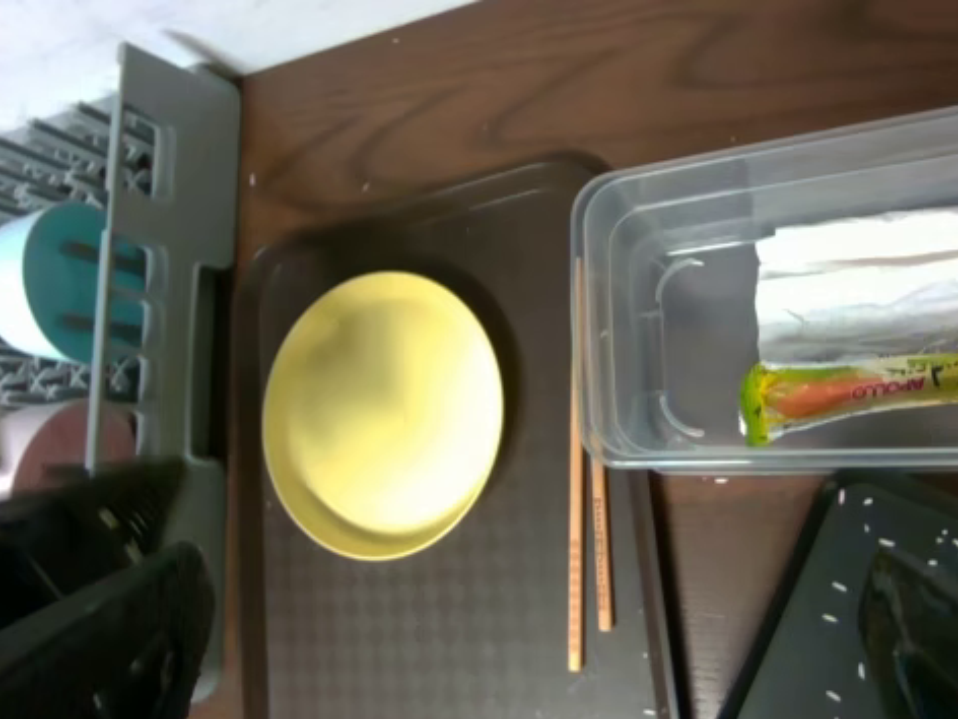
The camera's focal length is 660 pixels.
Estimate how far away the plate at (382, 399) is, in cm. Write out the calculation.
Real size ≈ 19.0 cm
Edges: (382, 273), (382, 559)
Size in the image = 559 − 273 = 286 px
Distance = focal length × real size / size in the image = 660 × 19.0 / 286 = 43.8 cm
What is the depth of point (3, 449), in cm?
27.2
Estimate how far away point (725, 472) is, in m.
0.357
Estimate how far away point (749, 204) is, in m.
0.340
